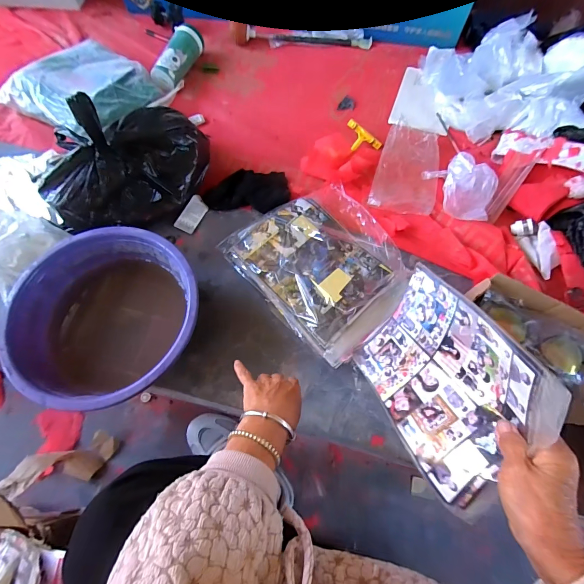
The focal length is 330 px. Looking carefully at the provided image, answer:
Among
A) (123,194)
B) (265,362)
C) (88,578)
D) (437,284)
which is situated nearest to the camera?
(88,578)

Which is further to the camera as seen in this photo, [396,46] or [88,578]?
[396,46]

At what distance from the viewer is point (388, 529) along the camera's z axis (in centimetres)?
63.0

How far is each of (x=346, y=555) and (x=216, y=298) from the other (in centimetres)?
45.4

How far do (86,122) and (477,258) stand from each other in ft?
2.259

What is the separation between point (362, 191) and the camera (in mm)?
714

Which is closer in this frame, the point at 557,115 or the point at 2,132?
the point at 557,115

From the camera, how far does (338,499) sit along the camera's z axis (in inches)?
25.41

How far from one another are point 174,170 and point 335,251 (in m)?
0.356

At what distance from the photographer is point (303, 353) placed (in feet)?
1.900

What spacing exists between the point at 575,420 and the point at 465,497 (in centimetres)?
20.4

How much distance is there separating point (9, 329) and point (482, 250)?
2.708 ft

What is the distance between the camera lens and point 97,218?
2.093ft

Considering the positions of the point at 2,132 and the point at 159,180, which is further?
the point at 2,132

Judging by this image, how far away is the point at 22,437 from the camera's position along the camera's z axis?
702 mm

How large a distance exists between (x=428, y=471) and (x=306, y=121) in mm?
779

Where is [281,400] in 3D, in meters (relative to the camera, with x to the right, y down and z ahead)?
(-0.012, 0.126, 0.388)

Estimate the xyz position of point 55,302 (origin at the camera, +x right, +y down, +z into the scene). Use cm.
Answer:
(-41.0, 1.9, 58.0)

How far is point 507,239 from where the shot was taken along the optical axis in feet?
2.101

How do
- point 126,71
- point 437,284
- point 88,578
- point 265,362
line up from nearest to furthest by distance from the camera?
point 88,578 → point 437,284 → point 265,362 → point 126,71

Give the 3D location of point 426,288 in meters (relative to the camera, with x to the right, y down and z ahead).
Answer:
(0.192, -0.005, 0.477)

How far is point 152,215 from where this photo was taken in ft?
2.225

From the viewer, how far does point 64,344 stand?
0.575 meters
